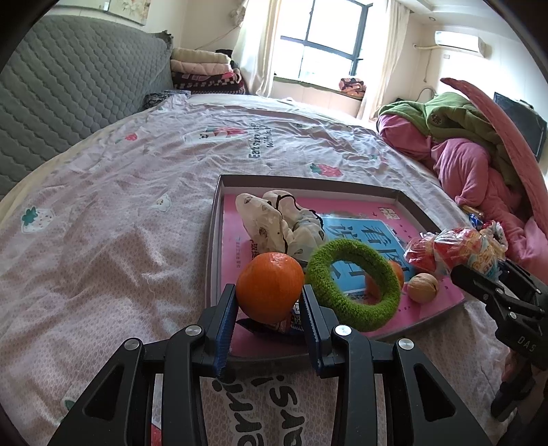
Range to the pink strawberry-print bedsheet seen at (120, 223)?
around 190 mm
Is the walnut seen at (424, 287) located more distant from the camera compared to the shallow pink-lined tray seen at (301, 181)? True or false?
false
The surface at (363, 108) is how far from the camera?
around 2363 mm
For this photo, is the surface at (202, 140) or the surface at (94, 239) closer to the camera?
the surface at (94, 239)
